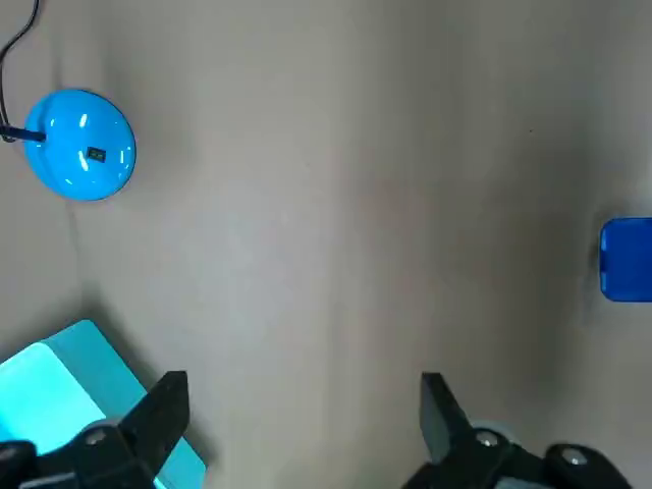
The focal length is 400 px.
L/R offset to the screw near (572, 455) (inches; use signs: + is left): -2.6
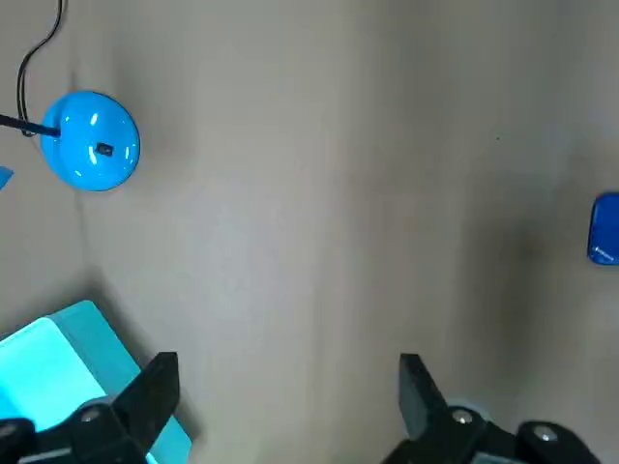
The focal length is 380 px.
L/R offset to the screw near (545, 432) (inches; use signs: + is left): -2.6
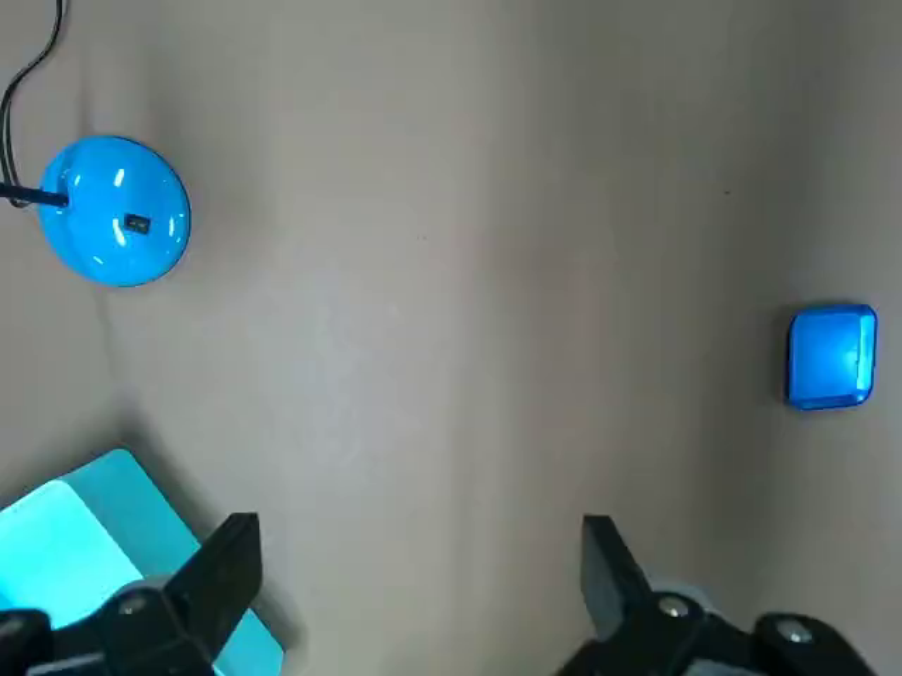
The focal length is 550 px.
L/R offset to the screw near (671, 606) (inches; use signs: + is left): -1.9
